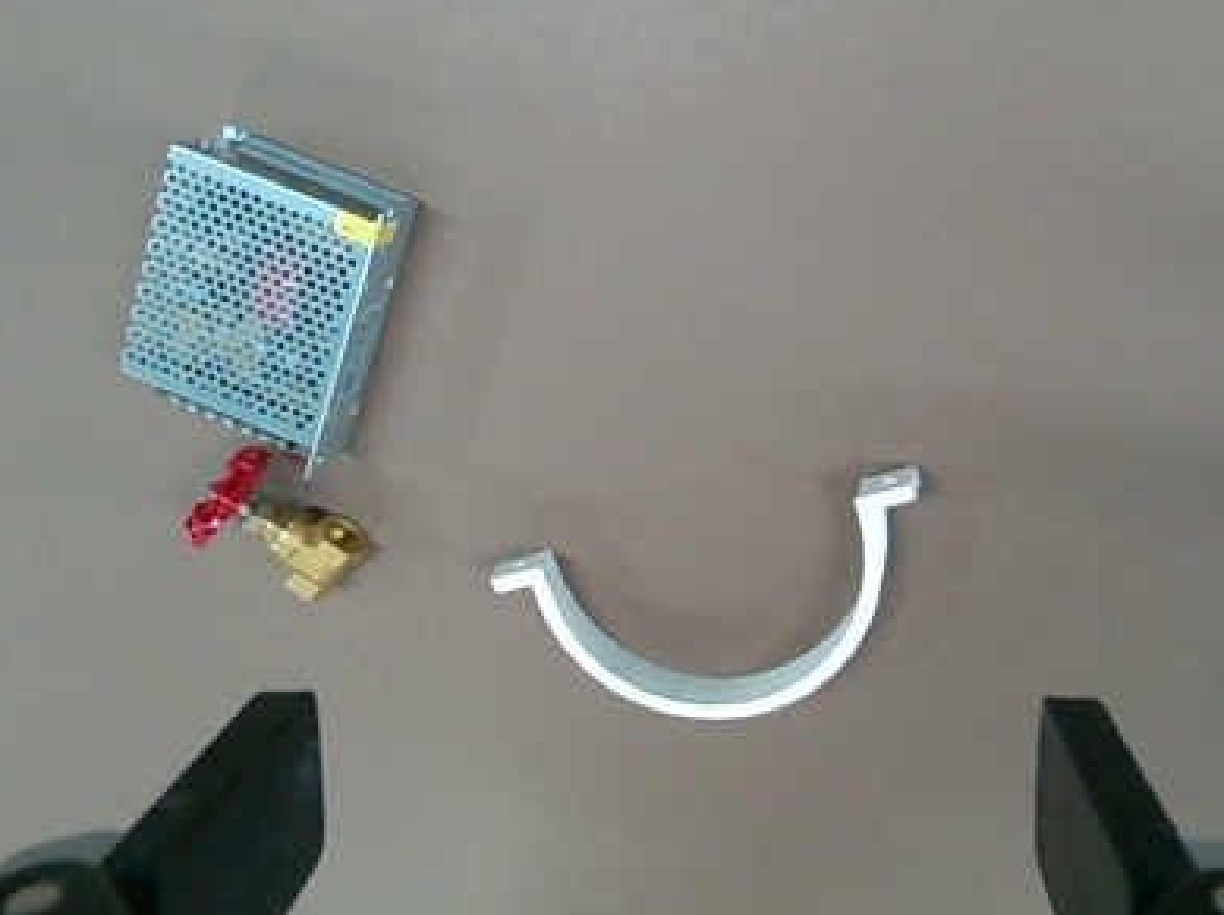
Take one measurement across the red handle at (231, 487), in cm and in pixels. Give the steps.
Actual span ~ 4.9 cm
Edge pixels: (193, 538), (262, 448)
Span in the image = sqrt((262 - 193)**2 + (538 - 448)**2) = 113 px
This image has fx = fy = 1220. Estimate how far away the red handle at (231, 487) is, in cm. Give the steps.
Depth = focal length * actual span / span in the image = 1220 * 4.9 / 113 = 52.9 cm
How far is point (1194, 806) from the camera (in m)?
0.550
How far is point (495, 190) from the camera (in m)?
0.541
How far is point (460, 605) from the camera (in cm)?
58.5
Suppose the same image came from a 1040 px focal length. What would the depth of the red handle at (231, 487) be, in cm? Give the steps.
Depth = focal length * actual span / span in the image = 1040 * 4.9 / 113 = 45.1 cm
